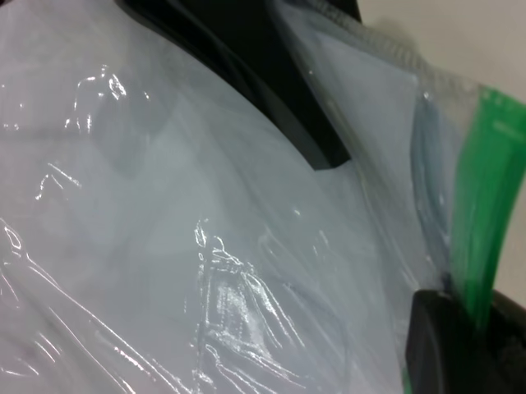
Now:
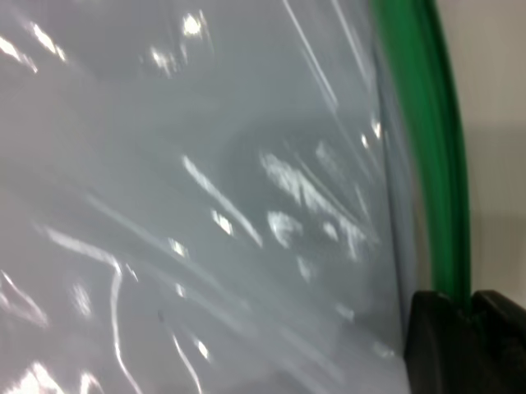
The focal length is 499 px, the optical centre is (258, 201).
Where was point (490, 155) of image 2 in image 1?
out of view
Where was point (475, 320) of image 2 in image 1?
on the gripper
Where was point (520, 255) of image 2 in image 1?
out of view
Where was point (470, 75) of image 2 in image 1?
out of view
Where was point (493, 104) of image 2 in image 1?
out of view
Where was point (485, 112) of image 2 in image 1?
out of view
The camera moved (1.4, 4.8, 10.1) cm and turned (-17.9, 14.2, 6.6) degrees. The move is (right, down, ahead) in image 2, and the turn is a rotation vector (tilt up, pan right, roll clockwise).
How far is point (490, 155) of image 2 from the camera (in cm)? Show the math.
Match in image 1: out of view, so can't triangulate
Depth by eye ~ 11.2 cm
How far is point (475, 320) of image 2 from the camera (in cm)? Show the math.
Match in image 1: it moves with the camera, so can't triangulate
Depth by eye ~ 11.2 cm
